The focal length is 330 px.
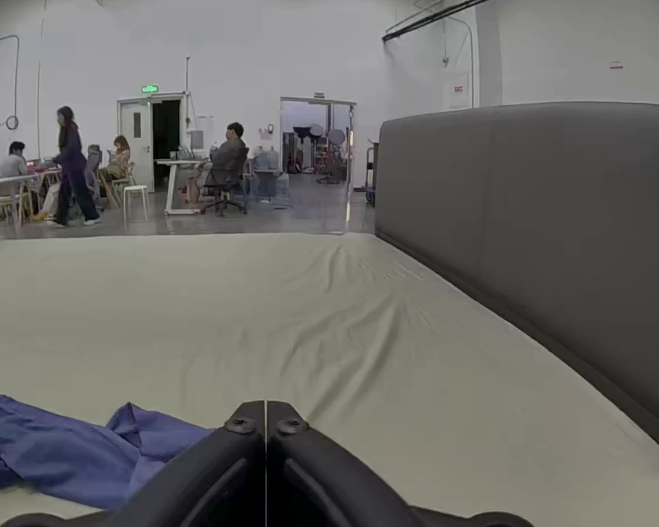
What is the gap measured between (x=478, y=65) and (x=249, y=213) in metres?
6.11

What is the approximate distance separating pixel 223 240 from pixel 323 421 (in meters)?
0.99

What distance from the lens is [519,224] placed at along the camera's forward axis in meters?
0.71

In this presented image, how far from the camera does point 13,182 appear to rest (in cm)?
182.8

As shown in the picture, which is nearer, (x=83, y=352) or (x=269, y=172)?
(x=83, y=352)

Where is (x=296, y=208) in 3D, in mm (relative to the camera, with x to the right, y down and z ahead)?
(-516, -874, 5251)

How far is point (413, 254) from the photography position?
1.19 meters

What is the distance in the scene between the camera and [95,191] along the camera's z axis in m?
3.93

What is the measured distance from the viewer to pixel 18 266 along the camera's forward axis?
792mm

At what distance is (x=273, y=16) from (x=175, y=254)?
23.462ft

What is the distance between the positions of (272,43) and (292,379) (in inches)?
293.13

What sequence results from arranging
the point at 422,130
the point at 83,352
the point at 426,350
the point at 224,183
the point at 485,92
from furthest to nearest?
the point at 485,92 > the point at 224,183 > the point at 422,130 > the point at 426,350 > the point at 83,352

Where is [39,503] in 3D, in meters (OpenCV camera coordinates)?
(-0.293, 0.268, 0.199)

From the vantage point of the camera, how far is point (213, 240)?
1.26 m

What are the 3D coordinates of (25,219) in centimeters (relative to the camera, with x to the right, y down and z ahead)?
(-445.9, -66.7, 350.9)

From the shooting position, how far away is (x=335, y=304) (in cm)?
79.1

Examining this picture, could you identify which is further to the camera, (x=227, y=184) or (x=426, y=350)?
(x=227, y=184)

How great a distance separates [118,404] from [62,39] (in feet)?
27.42

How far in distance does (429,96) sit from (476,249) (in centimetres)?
796.2

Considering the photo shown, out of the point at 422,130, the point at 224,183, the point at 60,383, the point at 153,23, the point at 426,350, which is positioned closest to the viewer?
the point at 60,383

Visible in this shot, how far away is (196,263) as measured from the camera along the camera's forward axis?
983 mm

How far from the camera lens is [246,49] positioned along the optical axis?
5944 mm
